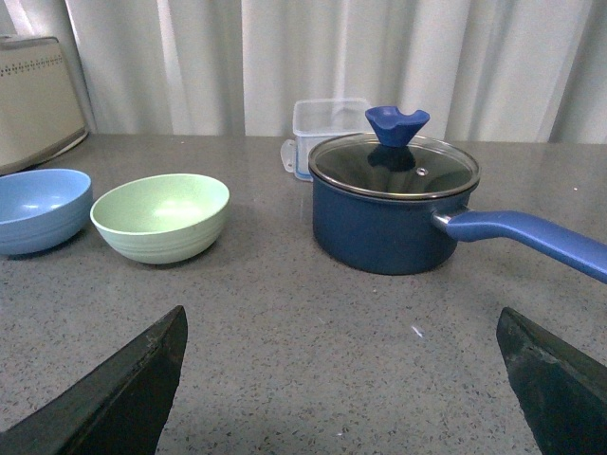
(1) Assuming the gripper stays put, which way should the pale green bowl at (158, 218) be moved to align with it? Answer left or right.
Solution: Right.
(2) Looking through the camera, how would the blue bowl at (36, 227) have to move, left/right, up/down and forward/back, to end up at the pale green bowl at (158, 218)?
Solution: 4 inches right / 0 inches up / 3 inches forward.
